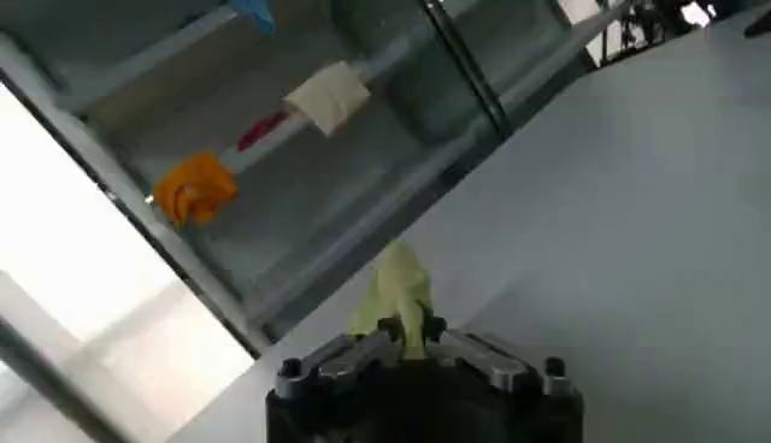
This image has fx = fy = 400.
Quick check: width of the cloth at [196, 188]?
Answer:
0.187 m
Compute the depth of the cloth at [196, 188] in camera coordinates.
Answer:
1.014 m
